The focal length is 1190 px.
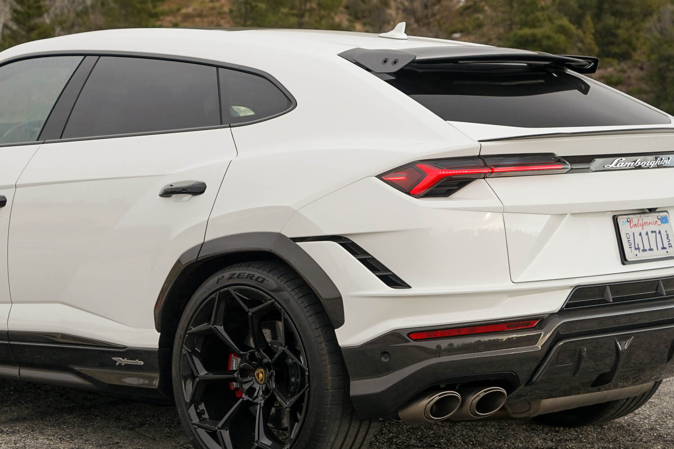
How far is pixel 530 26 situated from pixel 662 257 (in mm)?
36040

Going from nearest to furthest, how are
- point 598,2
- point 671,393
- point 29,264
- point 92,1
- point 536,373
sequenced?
point 536,373 → point 29,264 → point 671,393 → point 598,2 → point 92,1

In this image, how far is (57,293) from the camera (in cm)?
465

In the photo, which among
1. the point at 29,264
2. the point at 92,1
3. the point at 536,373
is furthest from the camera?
the point at 92,1

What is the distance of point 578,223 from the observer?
3987 millimetres

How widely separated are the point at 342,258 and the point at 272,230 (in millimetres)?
302

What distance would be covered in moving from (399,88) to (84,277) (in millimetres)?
1451

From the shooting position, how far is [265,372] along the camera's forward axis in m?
4.13

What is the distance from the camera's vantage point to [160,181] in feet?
14.3

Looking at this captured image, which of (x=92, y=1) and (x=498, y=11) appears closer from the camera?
(x=498, y=11)

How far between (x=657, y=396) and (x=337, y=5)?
120 feet

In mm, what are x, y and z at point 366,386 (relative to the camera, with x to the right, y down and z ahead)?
(91, 513, 3826)

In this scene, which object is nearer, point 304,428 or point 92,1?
point 304,428

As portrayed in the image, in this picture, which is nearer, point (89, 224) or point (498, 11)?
point (89, 224)

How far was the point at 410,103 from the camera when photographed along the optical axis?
13.1ft

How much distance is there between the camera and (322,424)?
3.91 meters

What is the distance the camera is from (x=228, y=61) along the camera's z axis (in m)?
4.49

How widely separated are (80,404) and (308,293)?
2147 mm

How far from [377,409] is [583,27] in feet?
124

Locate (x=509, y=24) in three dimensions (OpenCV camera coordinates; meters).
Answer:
(5.77, -6.76, 40.93)

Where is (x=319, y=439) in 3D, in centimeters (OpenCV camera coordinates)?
(-6, 70, 394)

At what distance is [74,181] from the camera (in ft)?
15.1

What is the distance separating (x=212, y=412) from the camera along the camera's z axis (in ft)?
14.3
